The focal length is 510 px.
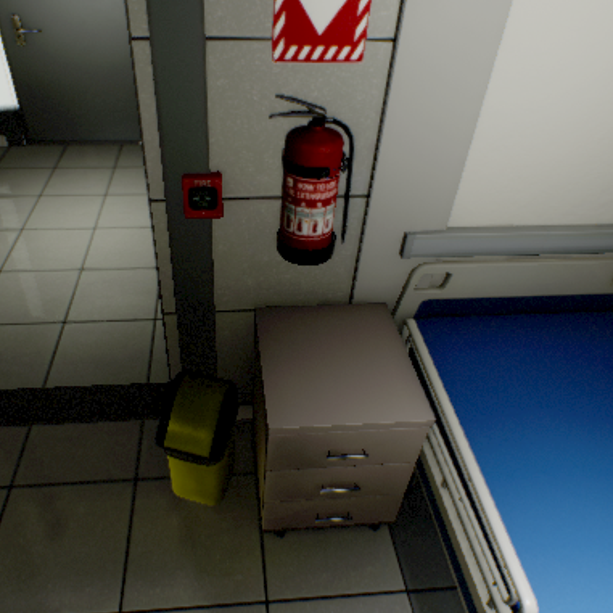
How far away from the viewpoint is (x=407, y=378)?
5.68 feet

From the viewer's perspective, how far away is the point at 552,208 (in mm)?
1912

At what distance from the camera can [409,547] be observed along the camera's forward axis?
2.03 m

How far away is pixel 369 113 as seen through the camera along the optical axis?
5.15 ft

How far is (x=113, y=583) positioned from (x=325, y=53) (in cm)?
188

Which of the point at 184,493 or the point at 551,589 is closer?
the point at 551,589

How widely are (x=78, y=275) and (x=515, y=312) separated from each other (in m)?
2.46

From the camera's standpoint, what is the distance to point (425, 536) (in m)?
2.07

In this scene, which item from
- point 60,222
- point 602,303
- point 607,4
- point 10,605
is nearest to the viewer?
point 607,4

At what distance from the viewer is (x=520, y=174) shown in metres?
1.80

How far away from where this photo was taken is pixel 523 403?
1.80 m

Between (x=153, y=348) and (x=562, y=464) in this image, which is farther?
(x=153, y=348)

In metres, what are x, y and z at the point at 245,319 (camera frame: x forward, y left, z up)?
(2.03, 0.25, -0.05)

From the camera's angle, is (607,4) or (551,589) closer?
(551,589)

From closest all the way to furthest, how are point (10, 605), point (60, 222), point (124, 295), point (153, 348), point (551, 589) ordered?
1. point (551, 589)
2. point (10, 605)
3. point (153, 348)
4. point (124, 295)
5. point (60, 222)

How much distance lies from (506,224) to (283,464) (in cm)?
116

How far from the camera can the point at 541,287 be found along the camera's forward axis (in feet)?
6.87

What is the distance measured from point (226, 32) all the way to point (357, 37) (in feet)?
1.20

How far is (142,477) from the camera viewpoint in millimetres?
2119

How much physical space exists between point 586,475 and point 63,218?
345 centimetres

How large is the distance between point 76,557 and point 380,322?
55.5 inches

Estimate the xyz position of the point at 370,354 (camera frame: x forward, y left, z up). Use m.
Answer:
(1.80, -0.21, -0.16)

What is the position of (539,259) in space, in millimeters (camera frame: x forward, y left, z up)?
(2031, -871, 181)
